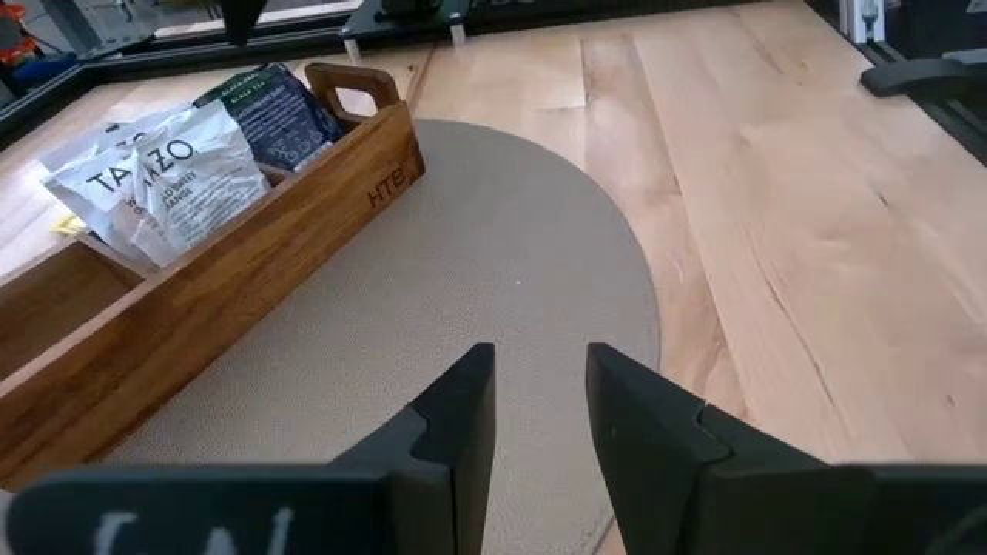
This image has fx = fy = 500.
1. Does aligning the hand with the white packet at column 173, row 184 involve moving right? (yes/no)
no
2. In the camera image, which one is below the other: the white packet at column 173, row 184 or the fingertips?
the fingertips
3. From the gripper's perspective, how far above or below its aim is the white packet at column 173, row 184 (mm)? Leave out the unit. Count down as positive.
-22
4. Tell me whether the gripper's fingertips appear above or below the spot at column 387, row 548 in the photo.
above
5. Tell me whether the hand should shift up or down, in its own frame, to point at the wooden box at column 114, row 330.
down
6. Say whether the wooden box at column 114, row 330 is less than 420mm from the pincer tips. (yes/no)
yes
